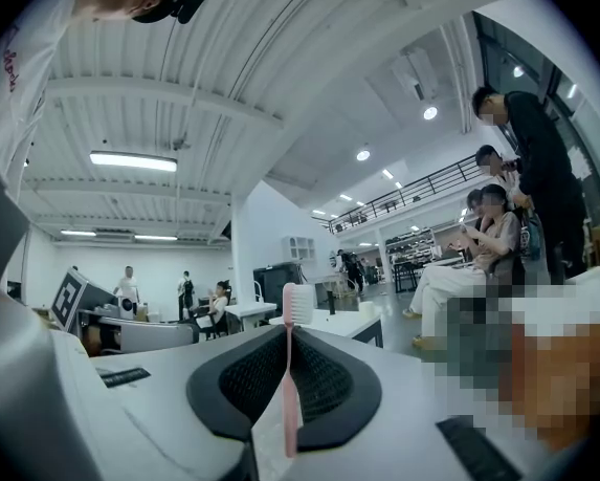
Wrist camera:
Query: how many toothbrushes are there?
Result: one
Query: I'd like to know which is nearer the camera: pixel (149, 267) or the spot at (367, 308).
Result: The spot at (367, 308)
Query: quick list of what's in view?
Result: gripper, toothbrush, tables, people, ceiling lights, railing, black-and-white marker
Query: Please tell me the depth of pixel (224, 202) as seen from the camera. Round it. Spell it out.
Result: Nine feet
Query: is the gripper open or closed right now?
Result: closed on the toothbrush
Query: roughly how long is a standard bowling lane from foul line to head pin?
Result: about 18 m (60 ft)
Query: Now determine: pixel (258, 227) or pixel (245, 242), which is farther from the camera?
Result: Pixel (258, 227)
